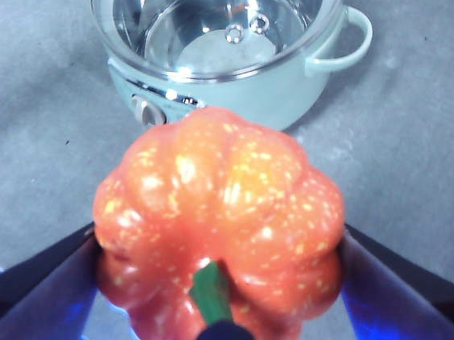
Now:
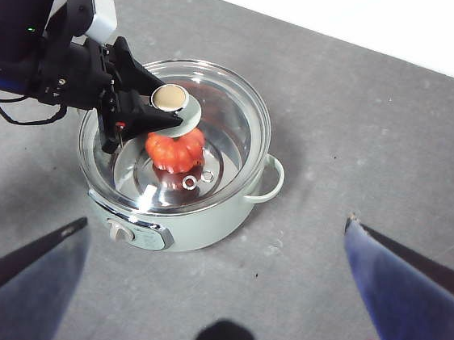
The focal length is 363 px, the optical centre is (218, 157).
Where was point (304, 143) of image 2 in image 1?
[382, 22]
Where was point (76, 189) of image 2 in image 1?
[96, 86]
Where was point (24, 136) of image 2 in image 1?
[38, 30]
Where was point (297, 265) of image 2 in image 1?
[373, 171]
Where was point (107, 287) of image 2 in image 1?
hidden
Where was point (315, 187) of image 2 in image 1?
[398, 76]
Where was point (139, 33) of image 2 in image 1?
out of view
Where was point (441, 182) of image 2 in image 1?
out of view
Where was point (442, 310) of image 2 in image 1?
on the gripper
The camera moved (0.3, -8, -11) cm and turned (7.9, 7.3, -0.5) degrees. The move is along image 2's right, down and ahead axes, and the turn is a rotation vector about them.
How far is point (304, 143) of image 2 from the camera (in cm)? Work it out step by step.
Same point in image 1: (382, 22)
Lens distortion: small
Corrected for the turn = (382, 22) rotated by (-7.9, -7.3, 0.5) degrees = (325, 82)
Disparity in y = 82 - 143 = -61 px
Pixels from centre = 82 - 157 = -75 px
Depth = (focal length * move down - pixels from centre * move ahead) / disparity = (363 * (-8) - (-75) * (-11)) / (-61) = (-2904 - 825) / (-61) = -3729 / (-61) = 61.1 cm
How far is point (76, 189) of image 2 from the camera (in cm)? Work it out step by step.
Same point in image 1: (96, 86)
Lens distortion: small
Corrected for the turn = (96, 86) rotated by (-7.9, -7.3, 0.5) degrees = (45, 133)
Disparity in y = 133 - 189 = -56 px
Pixels from centre = 133 - 157 = -24 px
Depth = (focal length * move down - pixels from centre * move ahead) / disparity = (363 * (-8) - (-24) * (-11)) / (-56) = (-2904 - 264) / (-56) = -3168 / (-56) = 56.6 cm
